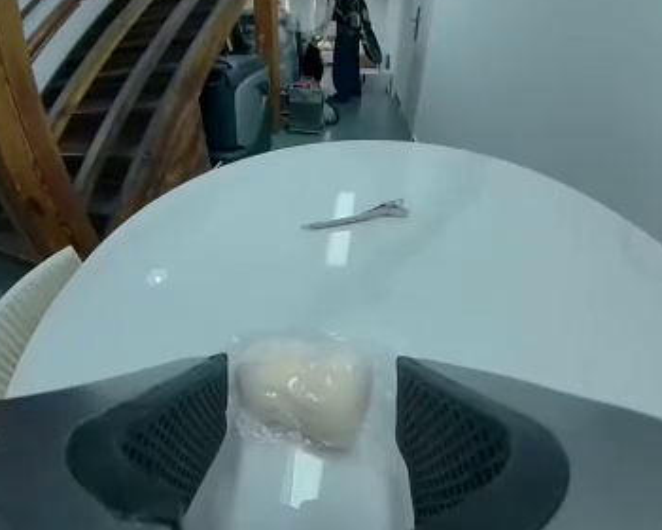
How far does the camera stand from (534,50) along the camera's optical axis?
0.550 m

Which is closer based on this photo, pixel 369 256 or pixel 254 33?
pixel 369 256

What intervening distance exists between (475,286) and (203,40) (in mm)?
1735

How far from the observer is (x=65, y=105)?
51.3cm

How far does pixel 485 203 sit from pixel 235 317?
23.7 cm

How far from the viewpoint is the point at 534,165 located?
62.0 centimetres

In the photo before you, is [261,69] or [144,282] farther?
[261,69]

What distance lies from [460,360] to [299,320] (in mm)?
91

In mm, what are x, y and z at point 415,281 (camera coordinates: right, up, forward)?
(54, -11, 184)

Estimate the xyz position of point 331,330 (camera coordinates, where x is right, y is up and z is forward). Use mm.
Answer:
(1, -36, 158)

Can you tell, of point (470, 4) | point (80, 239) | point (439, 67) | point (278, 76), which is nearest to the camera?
point (80, 239)

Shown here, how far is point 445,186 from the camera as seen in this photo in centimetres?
26.9

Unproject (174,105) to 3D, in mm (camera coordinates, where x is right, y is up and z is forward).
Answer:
(-747, 752, 1115)

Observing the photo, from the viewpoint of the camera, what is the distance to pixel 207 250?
19.8 centimetres

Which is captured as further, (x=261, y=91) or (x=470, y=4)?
(x=261, y=91)

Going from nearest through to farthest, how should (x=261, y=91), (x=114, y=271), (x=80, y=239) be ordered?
1. (x=114, y=271)
2. (x=80, y=239)
3. (x=261, y=91)

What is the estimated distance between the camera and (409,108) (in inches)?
98.45

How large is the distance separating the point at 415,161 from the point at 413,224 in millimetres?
122

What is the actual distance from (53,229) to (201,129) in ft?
3.594

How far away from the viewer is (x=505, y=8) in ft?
2.090

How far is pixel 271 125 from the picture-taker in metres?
2.096

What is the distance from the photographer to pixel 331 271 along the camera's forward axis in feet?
0.619

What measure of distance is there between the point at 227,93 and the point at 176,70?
0.374 m
